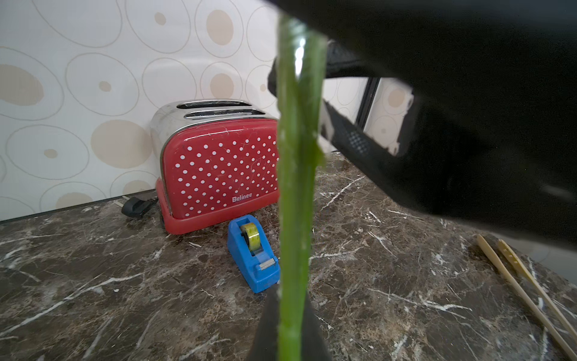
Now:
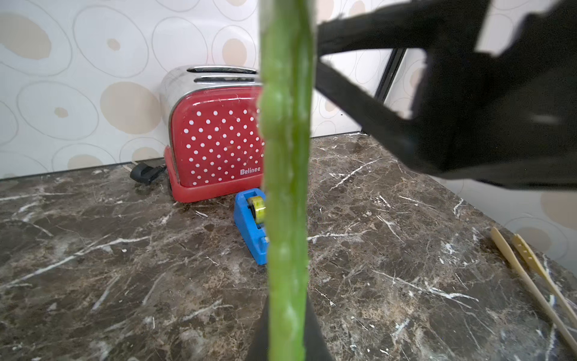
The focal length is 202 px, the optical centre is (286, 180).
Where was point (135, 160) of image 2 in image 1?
[125, 194]
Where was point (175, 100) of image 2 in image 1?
[167, 136]
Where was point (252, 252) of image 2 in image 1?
[248, 280]
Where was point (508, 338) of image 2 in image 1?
[503, 346]
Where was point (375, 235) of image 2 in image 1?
[367, 251]
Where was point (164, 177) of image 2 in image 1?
[156, 209]
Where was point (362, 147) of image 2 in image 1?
[350, 164]
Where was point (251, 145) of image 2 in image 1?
[241, 173]
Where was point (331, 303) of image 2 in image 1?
[329, 327]
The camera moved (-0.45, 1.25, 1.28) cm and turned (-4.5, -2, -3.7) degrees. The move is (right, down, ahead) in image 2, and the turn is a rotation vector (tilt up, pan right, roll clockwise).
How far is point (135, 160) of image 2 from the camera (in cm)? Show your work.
Same point in image 1: (125, 194)
Lens distortion: small
With the camera's turn undone = (125, 194) rotated by (4.5, 2, 3.7) degrees = (136, 168)
Shift in y = 168 - 160 = 8 px, too small to triangulate
Estimated depth ≈ 48.4 cm
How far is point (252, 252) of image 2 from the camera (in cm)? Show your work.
Same point in image 1: (248, 280)
Lens distortion: small, but non-square pixels can throw off triangulation
Estimated depth ≈ 32.2 cm
